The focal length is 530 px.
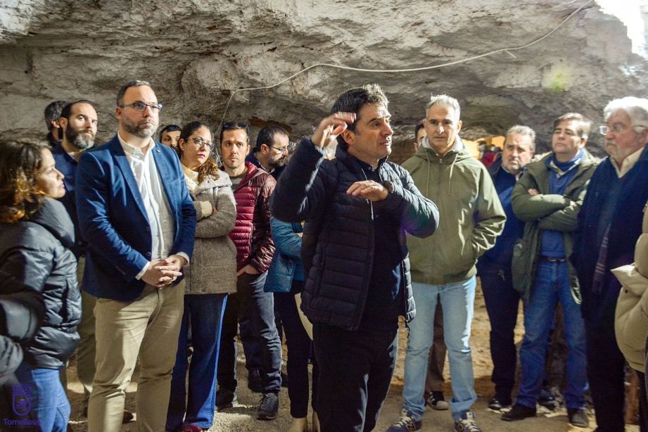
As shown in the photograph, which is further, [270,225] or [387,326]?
[270,225]

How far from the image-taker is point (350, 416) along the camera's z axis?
248 cm

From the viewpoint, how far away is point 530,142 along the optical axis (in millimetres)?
4410

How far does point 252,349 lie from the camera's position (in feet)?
14.3

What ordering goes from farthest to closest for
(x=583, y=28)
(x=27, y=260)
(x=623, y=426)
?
1. (x=583, y=28)
2. (x=623, y=426)
3. (x=27, y=260)

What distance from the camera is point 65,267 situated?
2.44m

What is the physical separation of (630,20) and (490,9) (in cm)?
108

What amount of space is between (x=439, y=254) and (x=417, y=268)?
0.18m

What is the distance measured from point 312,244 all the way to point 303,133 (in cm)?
356

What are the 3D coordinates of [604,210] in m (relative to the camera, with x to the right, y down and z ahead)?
(1.79, -0.04, 3.38)

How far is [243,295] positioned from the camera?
3893mm

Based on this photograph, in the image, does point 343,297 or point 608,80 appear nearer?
point 343,297

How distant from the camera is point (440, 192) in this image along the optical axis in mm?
3652

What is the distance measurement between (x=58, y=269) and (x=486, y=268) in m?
3.14

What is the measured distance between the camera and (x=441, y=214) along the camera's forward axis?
362cm

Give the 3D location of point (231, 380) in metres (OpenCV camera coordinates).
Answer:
(-0.71, 1.25, 4.04)

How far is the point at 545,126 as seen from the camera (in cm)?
533

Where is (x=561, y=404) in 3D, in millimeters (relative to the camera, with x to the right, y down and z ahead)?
(1867, 1482, 4180)

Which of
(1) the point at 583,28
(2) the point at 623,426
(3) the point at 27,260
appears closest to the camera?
(3) the point at 27,260

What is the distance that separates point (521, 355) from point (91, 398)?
9.79ft

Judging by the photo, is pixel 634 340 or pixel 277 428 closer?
pixel 634 340

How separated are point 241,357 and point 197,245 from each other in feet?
6.89

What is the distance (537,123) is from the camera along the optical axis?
5.34 meters
